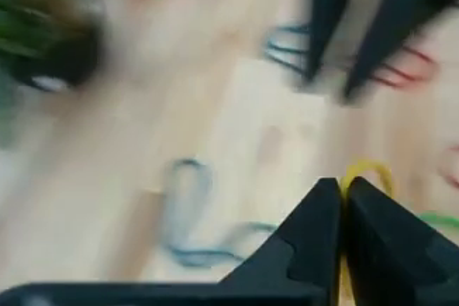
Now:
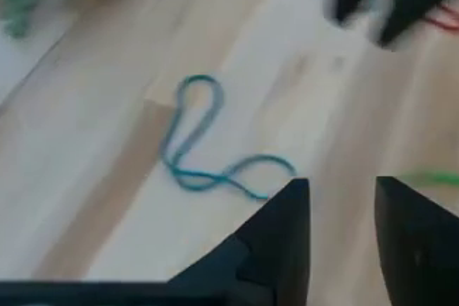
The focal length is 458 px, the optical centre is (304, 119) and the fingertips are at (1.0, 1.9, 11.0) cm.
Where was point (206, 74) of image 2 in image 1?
[189, 158]
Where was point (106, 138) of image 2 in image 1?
[104, 233]
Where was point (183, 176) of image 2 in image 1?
[184, 256]
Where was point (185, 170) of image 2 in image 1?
[185, 250]
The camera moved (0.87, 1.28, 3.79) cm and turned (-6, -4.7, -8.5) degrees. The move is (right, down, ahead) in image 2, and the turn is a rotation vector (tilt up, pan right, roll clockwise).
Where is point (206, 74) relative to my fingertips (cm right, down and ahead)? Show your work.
Match in image 1: (189, 158)
Lens distortion: small
Without the rotation = (189, 158) rotated by (6, 4.7, 8.5) degrees = (227, 95)
Disparity in x = 227 - 206 = 21 px
Pixels from centre = 227 - 304 = -77 px
Depth = (focal length × move right - pixels from centre × move ahead) / disparity = (458 × 0.87 - (-77) × 3.79) / 21 = (398.46 - (-291.83)) / 21 = 690.29 / 21 = 32.9 cm
Right of the camera = (x - centre x) × depth / focal length = (206 - 304) × 32.9 / 458 = -7.0 cm
Down from the camera = (y - centre y) × depth / focal length = (74 - 119) × 32.9 / 458 = -3.2 cm
Offset = (right, down, depth) - fingertips = (-7.0, -3.2, 32.9) - (1.0, 1.9, 11.0) = (-8.0, -5.1, 21.9) cm
Between the fingers? no
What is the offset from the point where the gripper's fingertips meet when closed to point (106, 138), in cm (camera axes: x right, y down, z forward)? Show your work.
Match in image 1: (104, 233)
Lens distortion: small
Without the rotation = (104, 233) rotated by (6, 4.7, 8.5) degrees = (140, 154)
Disparity in x = 140 - 106 = 34 px
Pixels from centre = 140 - 304 = -164 px
Depth = (focal length × move right - pixels from centre × move ahead) / disparity = (458 × 0.87 - (-164) × 3.79) / 34 = (398.46 - (-621.56)) / 34 = 1020.02 / 34 = 30.0 cm
Right of the camera = (x - centre x) × depth / focal length = (106 - 304) × 30.0 / 458 = -13.0 cm
Down from the camera = (y - centre y) × depth / focal length = (138 - 119) × 30.0 / 458 = 1.2 cm
Offset = (right, down, depth) - fingertips = (-13.0, 1.2, 30.0) - (1.0, 1.9, 11.0) = (-14.0, -0.7, 19.0) cm
Between the fingers? no
